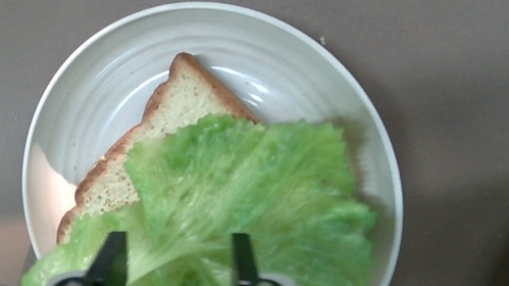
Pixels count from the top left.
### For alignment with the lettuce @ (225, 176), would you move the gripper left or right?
Pretty sure it's right.

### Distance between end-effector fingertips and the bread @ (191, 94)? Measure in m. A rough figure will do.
0.08 meters.

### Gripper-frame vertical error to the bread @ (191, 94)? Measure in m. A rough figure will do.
The up/down offset of the bread @ (191, 94) from the tool axis, in the gripper's frame, is 0.06 meters up.

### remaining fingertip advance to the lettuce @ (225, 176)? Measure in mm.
Estimated 12 millimeters.

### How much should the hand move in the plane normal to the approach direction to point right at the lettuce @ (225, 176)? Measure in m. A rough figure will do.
The gripper should go 0.02 meters to the right and 0.03 meters up.

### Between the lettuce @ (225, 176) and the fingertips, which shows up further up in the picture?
The lettuce @ (225, 176) is further up in the picture.

